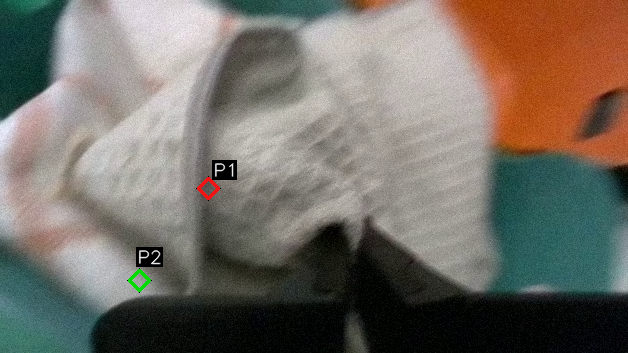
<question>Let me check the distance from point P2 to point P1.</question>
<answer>Straight line: 4.2 centimeters.</answer>
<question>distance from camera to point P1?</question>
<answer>About 9.0 centimeters from the camera.</answer>
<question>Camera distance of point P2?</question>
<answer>Depth: 10.2 centimeters.</answer>
